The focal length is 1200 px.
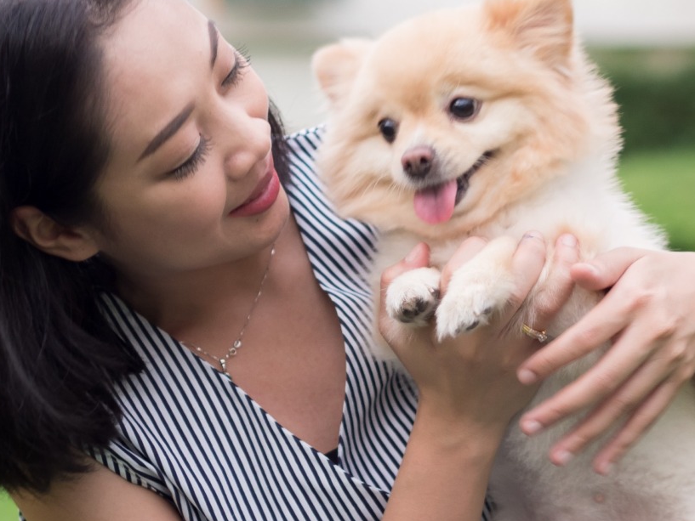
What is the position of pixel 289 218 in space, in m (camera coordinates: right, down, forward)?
(-0.10, -0.07, 2.02)

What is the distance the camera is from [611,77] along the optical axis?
9655mm

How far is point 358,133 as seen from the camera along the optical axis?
6.86ft

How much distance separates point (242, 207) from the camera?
5.63ft

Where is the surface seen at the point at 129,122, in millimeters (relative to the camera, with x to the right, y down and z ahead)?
(-294, -186, 1623)

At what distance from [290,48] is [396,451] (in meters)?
8.16

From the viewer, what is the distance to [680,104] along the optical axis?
9811mm

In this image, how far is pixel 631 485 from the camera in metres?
1.88

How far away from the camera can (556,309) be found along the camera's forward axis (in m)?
1.69

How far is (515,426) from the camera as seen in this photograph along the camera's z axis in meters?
1.93

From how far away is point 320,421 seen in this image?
1.79 m

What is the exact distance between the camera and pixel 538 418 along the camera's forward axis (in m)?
1.59

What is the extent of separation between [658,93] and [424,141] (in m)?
8.21

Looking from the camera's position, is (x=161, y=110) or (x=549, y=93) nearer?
(x=161, y=110)

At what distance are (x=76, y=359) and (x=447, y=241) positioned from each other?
64 cm

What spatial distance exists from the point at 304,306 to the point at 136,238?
0.32m

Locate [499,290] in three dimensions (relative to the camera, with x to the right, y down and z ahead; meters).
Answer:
(0.21, 0.04, 1.63)

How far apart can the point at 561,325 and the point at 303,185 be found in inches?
21.0

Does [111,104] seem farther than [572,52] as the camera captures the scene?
No

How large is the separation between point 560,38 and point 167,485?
0.99 m
